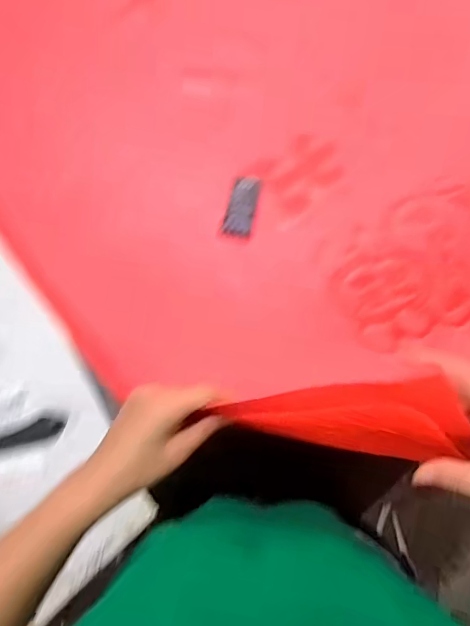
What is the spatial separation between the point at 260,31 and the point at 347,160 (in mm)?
228

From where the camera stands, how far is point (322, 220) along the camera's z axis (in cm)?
58.1

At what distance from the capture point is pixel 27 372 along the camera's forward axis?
690 millimetres

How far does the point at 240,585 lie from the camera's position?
29.3cm

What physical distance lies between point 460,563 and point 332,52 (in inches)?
53.91

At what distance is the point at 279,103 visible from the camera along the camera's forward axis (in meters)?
0.658

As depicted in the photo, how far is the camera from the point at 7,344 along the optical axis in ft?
2.275

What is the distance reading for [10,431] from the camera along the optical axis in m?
0.675

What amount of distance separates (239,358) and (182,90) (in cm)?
37.1

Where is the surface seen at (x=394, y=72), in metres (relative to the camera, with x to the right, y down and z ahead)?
(0.216, -0.325, 0.625)

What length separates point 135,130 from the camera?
24.53 inches

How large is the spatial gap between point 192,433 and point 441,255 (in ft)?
1.250

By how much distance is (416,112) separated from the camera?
602 mm

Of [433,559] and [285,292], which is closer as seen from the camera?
[285,292]

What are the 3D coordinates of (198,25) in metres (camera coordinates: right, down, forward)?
(-0.048, -0.390, 0.640)

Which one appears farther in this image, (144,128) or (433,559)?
(433,559)

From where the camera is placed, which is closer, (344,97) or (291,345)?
(291,345)

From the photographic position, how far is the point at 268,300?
574 mm

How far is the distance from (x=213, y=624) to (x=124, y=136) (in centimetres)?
54.5

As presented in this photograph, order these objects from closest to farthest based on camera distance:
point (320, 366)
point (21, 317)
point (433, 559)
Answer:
point (320, 366)
point (21, 317)
point (433, 559)

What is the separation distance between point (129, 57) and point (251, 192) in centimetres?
24.0

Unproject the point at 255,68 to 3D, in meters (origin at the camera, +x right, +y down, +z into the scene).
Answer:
(0.030, -0.340, 0.653)

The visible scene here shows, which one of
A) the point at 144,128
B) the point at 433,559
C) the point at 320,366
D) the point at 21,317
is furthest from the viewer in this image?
the point at 433,559
